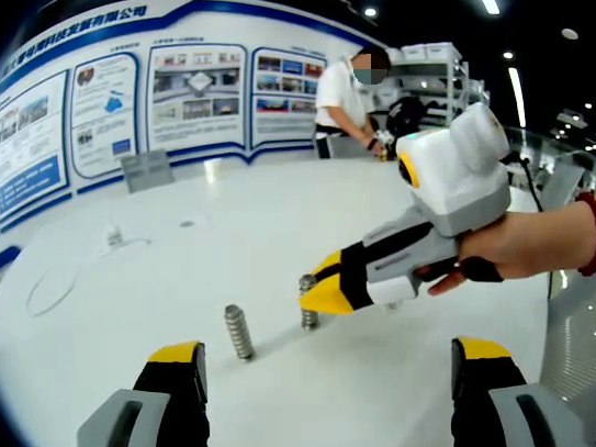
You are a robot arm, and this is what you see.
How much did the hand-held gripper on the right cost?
The photo doesn't show what the gripper cost, so I can't tell.
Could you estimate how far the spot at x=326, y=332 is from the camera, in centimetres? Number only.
20.5
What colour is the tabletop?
The tabletop is white.
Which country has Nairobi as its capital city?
Kenya
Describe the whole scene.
A hand on the right holds a gripper with yellow and black tips around a small ridged metal piece, and another similar piece stands nearby on a white table. In the background, a person in a white top stands near shelves, and large display panels with text and pictures cover the wall. Two more yellow-tipped fingers reach in from the bottom of the view.
